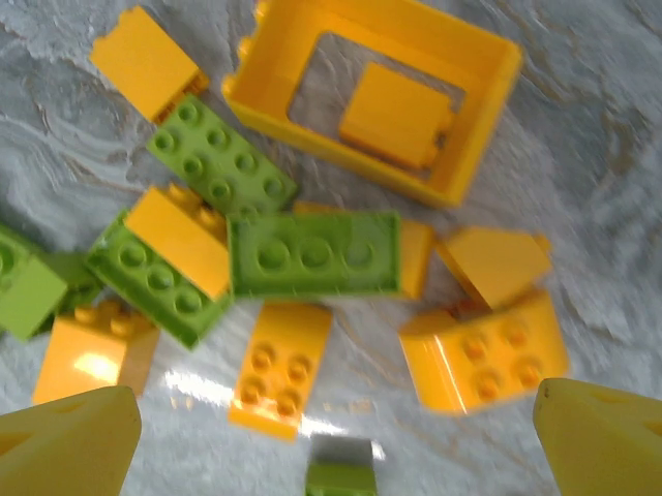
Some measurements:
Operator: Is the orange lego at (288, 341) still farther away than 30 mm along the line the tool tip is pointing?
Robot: Yep.
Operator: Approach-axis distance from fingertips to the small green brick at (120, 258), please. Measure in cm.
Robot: 9.0 cm.
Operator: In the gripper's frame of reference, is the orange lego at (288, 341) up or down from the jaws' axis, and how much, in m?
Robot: Down 0.037 m.
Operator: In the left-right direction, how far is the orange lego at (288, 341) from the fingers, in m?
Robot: Left 0.020 m.
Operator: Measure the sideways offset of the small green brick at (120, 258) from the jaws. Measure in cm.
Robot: Left 9.4 cm.
